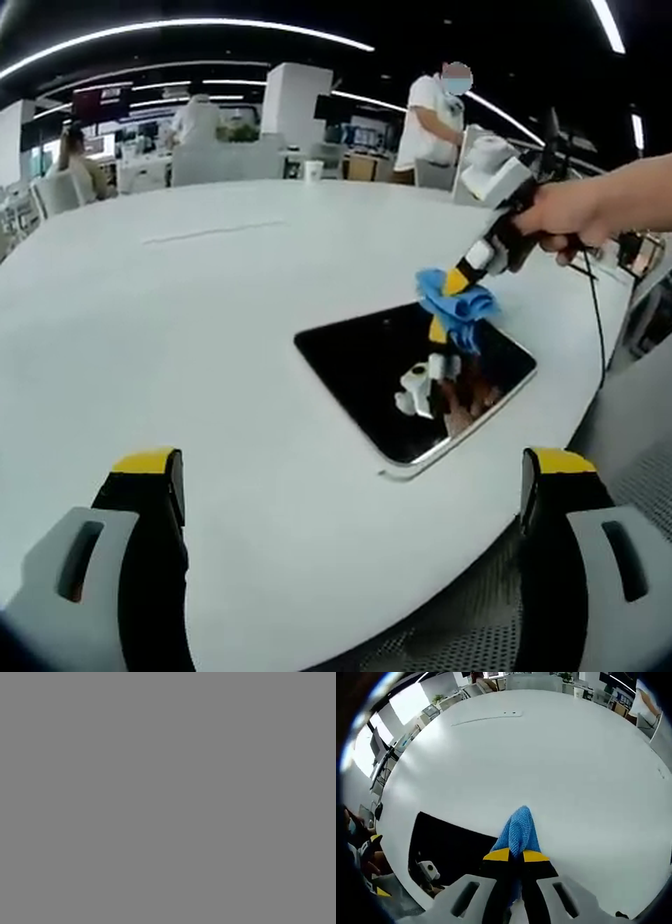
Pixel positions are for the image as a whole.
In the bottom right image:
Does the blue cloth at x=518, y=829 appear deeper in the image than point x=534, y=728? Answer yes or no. no
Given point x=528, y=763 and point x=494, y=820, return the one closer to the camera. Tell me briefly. Point x=494, y=820, I think.
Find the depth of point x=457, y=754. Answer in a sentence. Point x=457, y=754 sits about 225 mm away.
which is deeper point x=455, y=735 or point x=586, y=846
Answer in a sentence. I'd go with point x=455, y=735.
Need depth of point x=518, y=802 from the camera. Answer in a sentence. I'd estimate 157 mm.
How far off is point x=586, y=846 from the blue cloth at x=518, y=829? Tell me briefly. Just about 109 mm.
